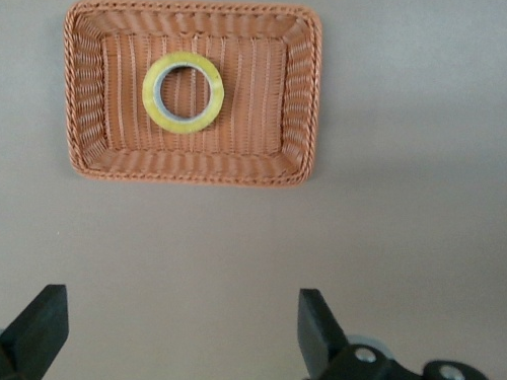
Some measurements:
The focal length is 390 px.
Give your best guess for how wide the basket is. Answer in cm. Format: JSON -> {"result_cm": 24.6}
Looking at the picture, what's the actual width of the tape (cm)? Format: JSON -> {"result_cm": 11.2}
What distance is there between the tape at <175, 124> and the basket at <263, 46> (cm)? Format: JSON -> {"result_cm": 17.4}
How long is the basket at its longest point (cm)? Format: JSON -> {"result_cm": 34.8}
